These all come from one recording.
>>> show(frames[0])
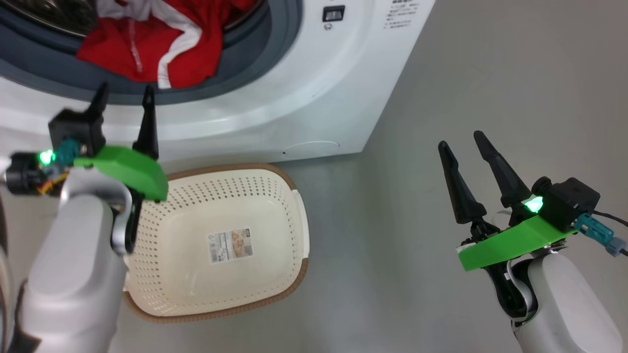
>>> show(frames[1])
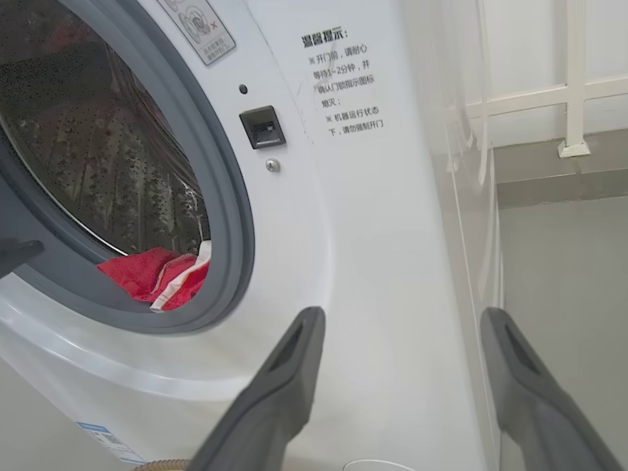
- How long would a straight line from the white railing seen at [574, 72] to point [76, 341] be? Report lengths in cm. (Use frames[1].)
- 91.9 centimeters
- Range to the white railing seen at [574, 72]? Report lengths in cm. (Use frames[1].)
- 70.8 centimeters
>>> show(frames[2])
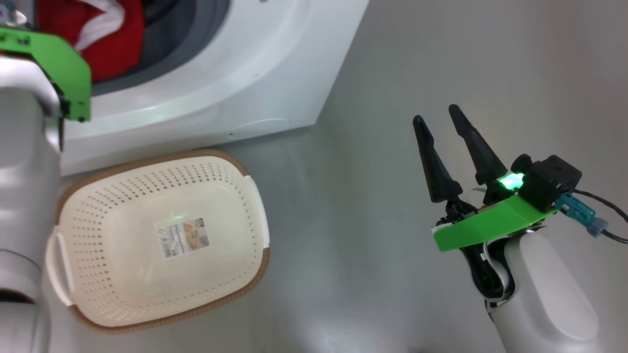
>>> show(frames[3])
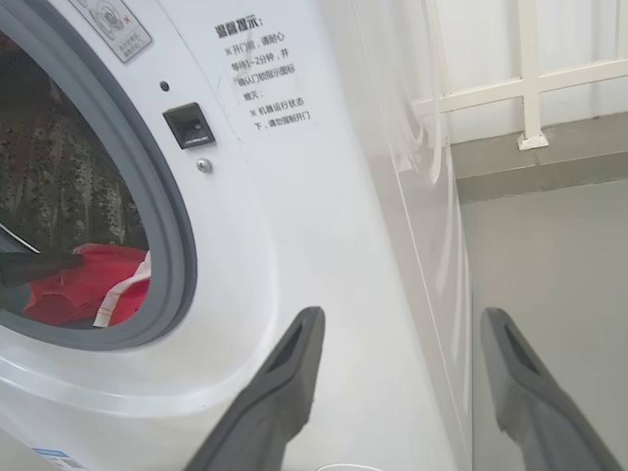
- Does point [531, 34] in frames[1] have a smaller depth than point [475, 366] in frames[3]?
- no
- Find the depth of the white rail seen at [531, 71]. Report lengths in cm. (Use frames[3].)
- 74.4 centimeters
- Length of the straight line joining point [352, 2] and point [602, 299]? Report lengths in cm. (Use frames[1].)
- 61.5 centimeters
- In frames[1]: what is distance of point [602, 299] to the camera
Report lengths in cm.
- 54.3 centimeters
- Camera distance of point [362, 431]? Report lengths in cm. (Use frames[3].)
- 31.2 centimeters
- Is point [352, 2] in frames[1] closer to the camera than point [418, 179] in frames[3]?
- yes
